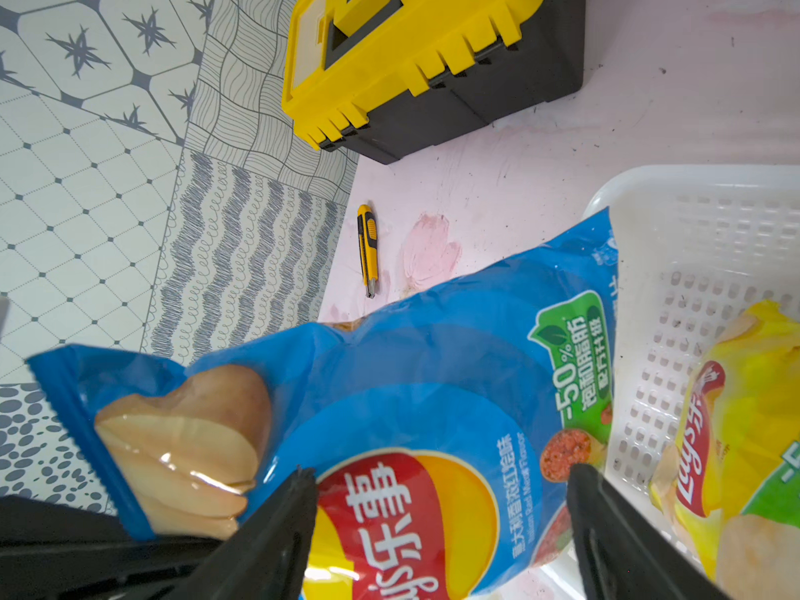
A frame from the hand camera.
Operator: Which side would I find the white basket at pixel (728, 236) on relative to my fingers, left or right?
Robot: right
Operator: What translation, sideways and vertical only, points the jaws at the toolbox at pixel (404, 73)?
Robot: left: 3.6 cm, up: 12.0 cm
Operator: How far ahead, along the approach direction, is the white basket from the gripper fingers?
Robot: 16.2 cm
Operator: In the tool frame, what's the up/down move from the current aim to the yellow bag at pixel (784, 488)?
Robot: down: 2.5 cm
Operator: Give the along-axis distance from the fingertip plane to the yellow bag at pixel (784, 488).
Robot: 1.7 cm
